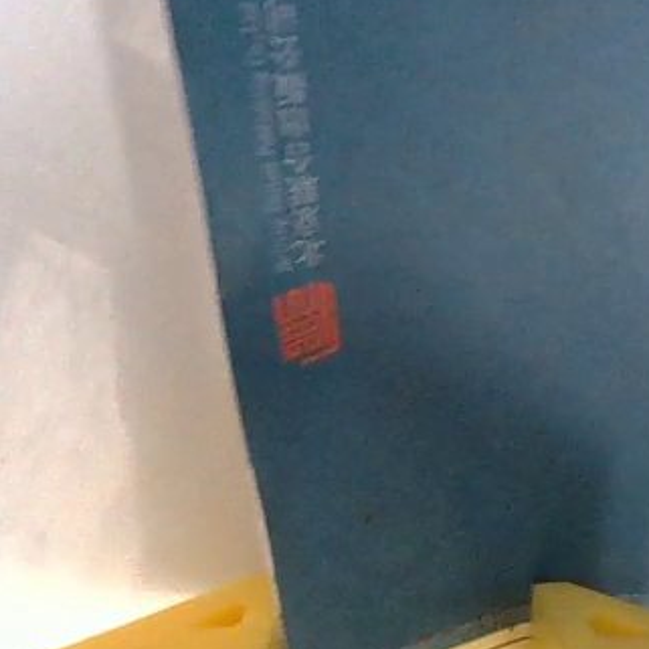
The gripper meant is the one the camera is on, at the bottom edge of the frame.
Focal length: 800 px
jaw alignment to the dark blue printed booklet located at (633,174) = Right by 2.1 cm, up by 5.1 cm.
